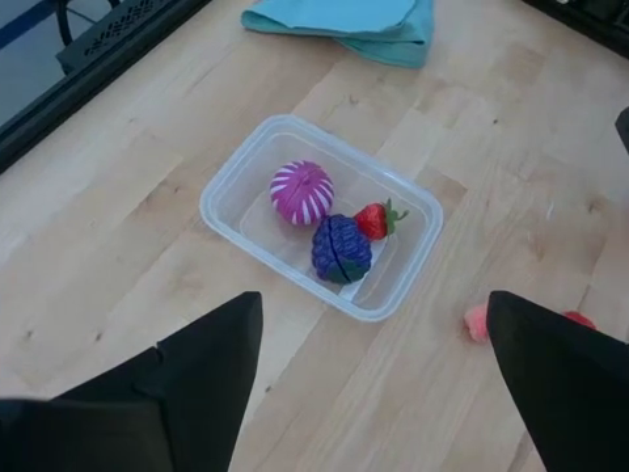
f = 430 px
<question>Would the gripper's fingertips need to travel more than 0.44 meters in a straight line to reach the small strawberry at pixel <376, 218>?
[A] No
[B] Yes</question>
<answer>[A]</answer>
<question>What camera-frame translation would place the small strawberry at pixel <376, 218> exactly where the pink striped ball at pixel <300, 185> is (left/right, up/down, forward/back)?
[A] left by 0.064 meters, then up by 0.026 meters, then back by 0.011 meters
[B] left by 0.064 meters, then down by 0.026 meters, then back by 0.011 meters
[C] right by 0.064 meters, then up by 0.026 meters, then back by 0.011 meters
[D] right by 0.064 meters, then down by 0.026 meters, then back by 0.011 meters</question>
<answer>[A]</answer>
